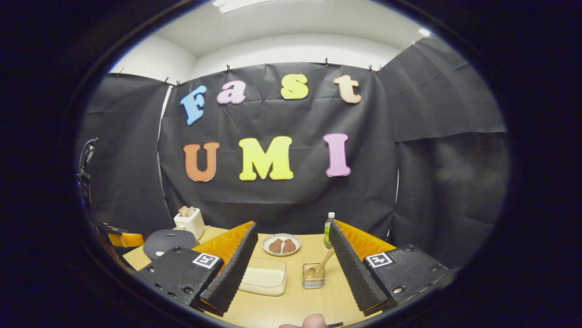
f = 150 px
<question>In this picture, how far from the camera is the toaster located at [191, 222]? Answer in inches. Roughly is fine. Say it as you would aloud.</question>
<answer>twenty-four inches</answer>
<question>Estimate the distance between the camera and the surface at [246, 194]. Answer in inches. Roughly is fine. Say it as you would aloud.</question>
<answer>thirty-six inches</answer>
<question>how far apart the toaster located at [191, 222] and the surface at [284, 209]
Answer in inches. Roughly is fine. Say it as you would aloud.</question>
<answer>twenty-three inches</answer>
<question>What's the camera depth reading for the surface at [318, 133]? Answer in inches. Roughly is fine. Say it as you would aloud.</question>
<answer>thirty-seven inches</answer>
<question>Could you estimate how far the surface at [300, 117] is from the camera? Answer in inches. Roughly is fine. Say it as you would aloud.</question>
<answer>thirty-seven inches</answer>
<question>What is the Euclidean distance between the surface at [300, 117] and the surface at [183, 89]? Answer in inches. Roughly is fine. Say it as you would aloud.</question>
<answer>forty-four inches</answer>
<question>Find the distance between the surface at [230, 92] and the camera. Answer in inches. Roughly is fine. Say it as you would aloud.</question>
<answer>thirty-six inches</answer>
